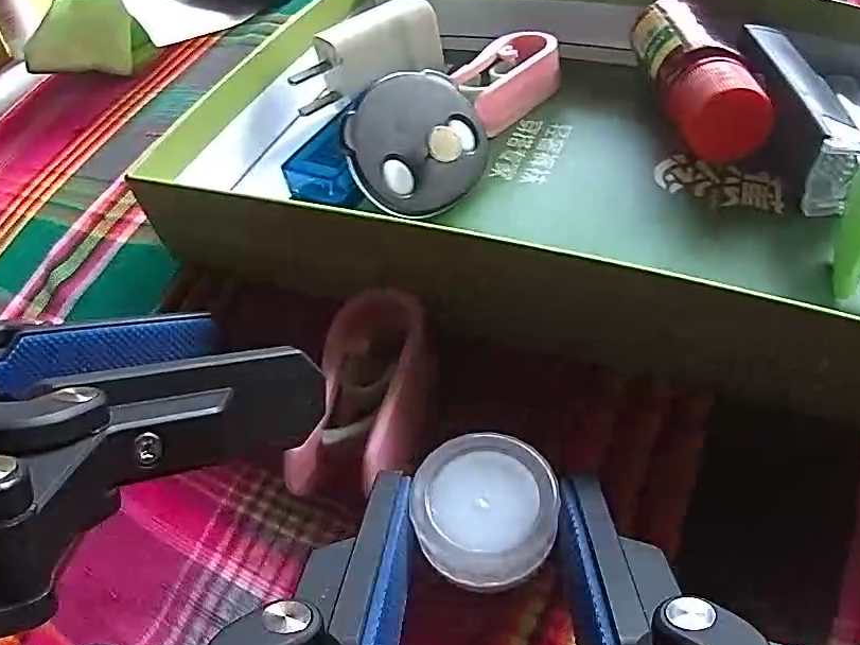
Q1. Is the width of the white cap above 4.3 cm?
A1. No.

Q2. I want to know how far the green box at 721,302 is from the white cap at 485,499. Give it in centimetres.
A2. 5.5 cm.

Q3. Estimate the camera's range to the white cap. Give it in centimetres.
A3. 10.6 cm.

